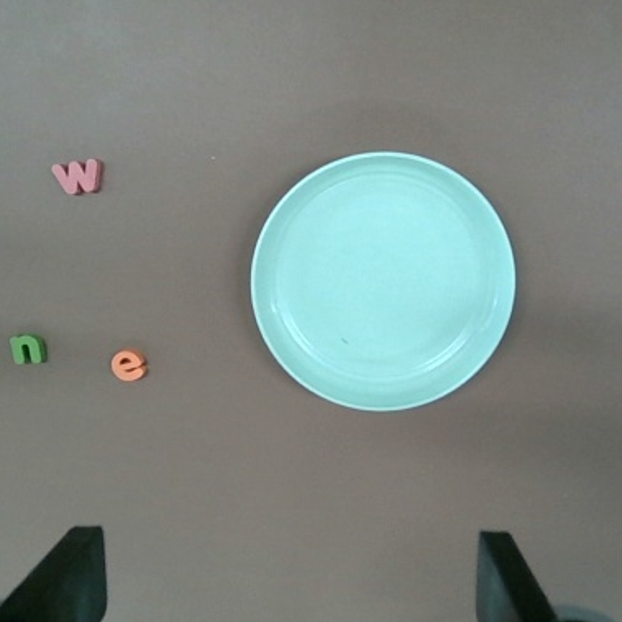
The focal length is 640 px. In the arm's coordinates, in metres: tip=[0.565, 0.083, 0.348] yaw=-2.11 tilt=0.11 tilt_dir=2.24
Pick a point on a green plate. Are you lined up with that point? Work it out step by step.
Green plate: pixel (383, 281)
Spot straight below the gripper: (337, 296)
Error right in the image ≈ 0.036 m
Error up in the image ≈ 0.011 m
Image right, in the arm's axes = (cos(yaw), sin(yaw)) = (cos(-2.11), sin(-2.11)) = (-0.513, -0.858)
Image up, in the arm's axes = (-sin(yaw), cos(yaw)) = (0.858, -0.513)
Move = error right · image right + error up · image up = 0.036 · (-0.513, -0.858) + 0.011 · (0.858, -0.513) = (-0.009, -0.037) m
Goal = tip + move = (0.565, 0.083) + (-0.009, -0.037) = (0.556, 0.046) m
Distance to move = √((-0.009)² + (-0.037)²) = 0.038 m
Lined up (within 0.02 m)? 0.038 ≥ 0.02, so no
